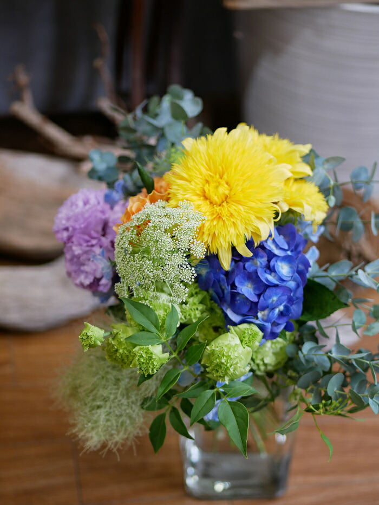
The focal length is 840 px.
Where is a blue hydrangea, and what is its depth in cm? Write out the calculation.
Location: (260, 282)
Edges: (218, 304), (307, 258)
Apparent size = √((307 - 218)² + (304 - 258)²) = 100 px
True size ≈ 8.0 cm
Depth = focal length × true size / apparent size = 840 × 8.0 / 100 = 67.2 cm
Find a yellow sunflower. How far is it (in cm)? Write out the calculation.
Location: (228, 189)
Edges: (212, 135), (249, 255)
Apparent size = √((249 - 212)² + (255 - 135)²) = 126 px
True size ≈ 9.9 cm
Depth = focal length × true size / apparent size = 840 × 9.9 / 126 = 66.0 cm
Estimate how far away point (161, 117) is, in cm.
80.7
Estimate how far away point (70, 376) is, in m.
0.794
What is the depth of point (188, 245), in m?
0.631
